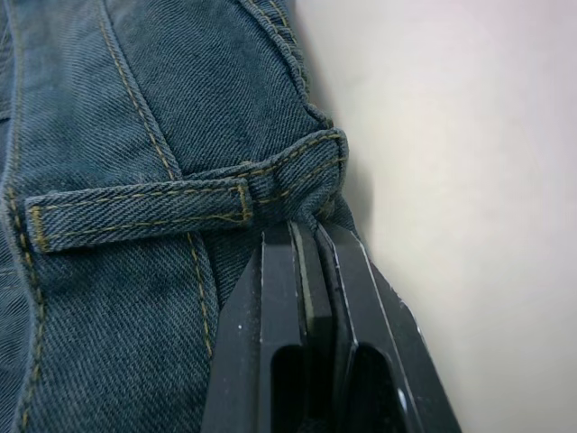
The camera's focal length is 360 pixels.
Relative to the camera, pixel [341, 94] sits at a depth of 12.6 cm.
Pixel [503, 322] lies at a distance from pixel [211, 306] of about 7.4 cm.
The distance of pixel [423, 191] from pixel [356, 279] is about 5.4 cm.
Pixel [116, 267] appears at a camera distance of 8.6 cm.
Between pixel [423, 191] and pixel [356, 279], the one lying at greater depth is pixel [423, 191].
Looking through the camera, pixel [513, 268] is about 9.4 cm away.
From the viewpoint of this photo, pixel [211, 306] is 8.4 cm away.
